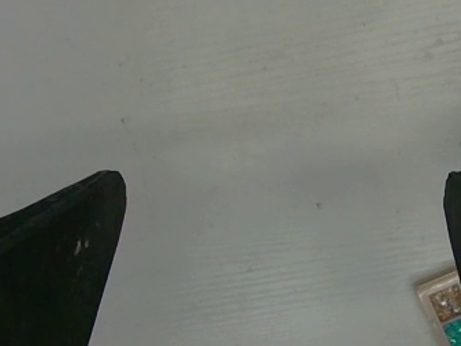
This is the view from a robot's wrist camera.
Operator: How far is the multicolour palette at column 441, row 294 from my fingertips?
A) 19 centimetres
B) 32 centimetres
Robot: A
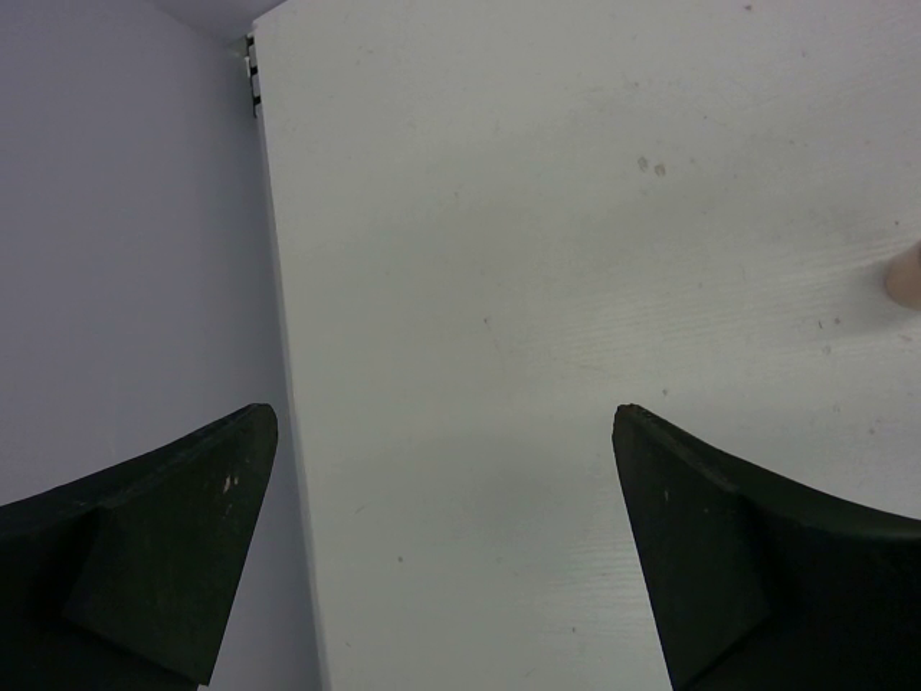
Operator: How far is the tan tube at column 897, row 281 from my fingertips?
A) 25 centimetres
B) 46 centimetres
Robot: A
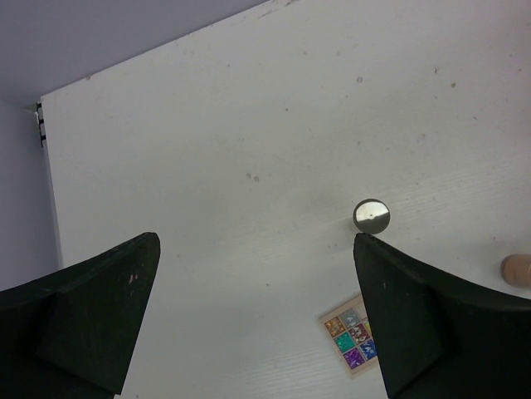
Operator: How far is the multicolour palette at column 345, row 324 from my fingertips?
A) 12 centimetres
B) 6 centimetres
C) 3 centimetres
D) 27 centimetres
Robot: D
